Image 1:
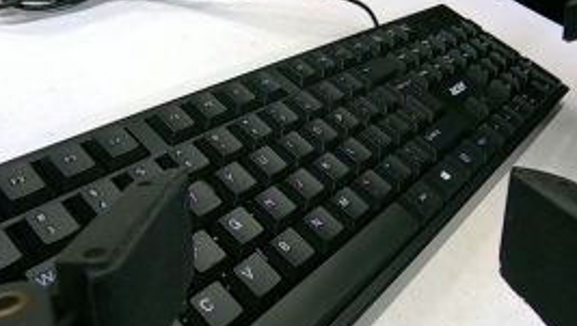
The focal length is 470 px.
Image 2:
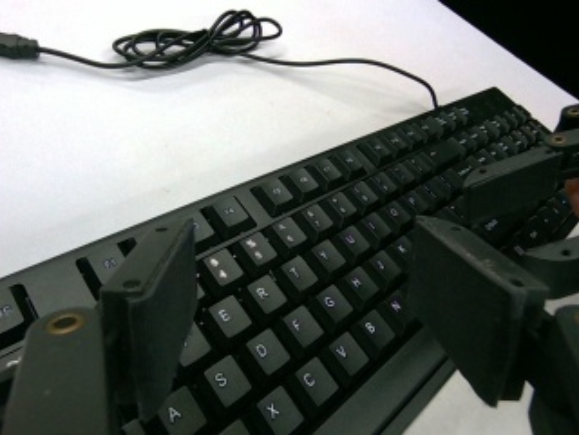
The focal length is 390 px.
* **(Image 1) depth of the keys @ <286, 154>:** 21.6cm
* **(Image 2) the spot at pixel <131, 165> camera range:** 20.5cm
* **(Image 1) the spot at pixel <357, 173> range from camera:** 22.3cm
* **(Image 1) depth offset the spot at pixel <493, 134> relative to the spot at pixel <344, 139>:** 3.8cm
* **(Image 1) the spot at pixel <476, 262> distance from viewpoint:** 22.6cm
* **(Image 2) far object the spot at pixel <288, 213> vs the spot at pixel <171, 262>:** the spot at pixel <288, 213>
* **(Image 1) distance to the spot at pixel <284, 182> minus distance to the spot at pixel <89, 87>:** -4.2cm
